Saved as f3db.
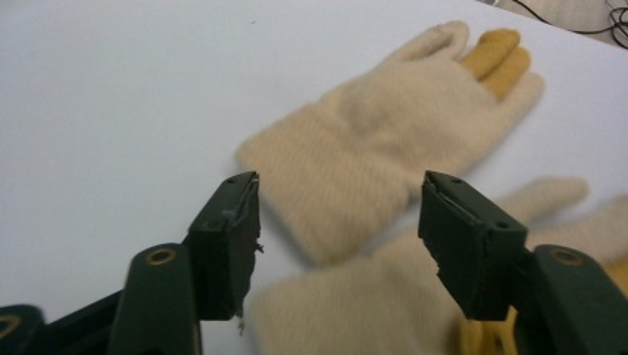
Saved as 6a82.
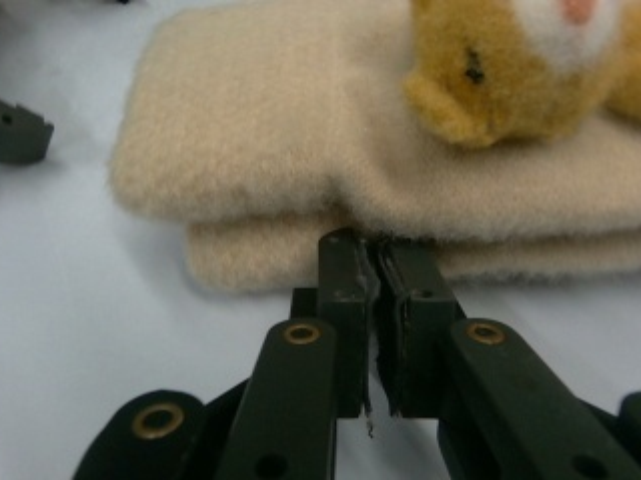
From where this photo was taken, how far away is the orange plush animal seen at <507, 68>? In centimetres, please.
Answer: It's roughly 7.0 cm from the lens.
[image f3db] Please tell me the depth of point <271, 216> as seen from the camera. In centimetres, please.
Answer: The camera is 15.2 cm from point <271, 216>.
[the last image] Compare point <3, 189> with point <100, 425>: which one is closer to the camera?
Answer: Point <100, 425> is the nearer one.
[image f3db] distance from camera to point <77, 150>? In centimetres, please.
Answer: The camera is 17.6 cm from point <77, 150>.
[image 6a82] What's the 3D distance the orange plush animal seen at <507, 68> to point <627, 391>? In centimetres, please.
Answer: Around 8.0 cm, point to point.
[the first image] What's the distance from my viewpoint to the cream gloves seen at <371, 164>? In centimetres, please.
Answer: I'd say 16.1 cm.
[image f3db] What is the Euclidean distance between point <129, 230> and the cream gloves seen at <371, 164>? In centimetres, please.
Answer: They're about 12.0 cm apart.
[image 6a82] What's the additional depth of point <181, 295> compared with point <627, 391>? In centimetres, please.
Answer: Looks like 2.6 cm.
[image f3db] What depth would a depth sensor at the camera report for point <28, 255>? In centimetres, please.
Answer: Point <28, 255> sits about 14.4 cm away.
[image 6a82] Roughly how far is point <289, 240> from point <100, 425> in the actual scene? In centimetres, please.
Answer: Close to 6.7 cm.
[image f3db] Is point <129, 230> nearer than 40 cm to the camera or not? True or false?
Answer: true
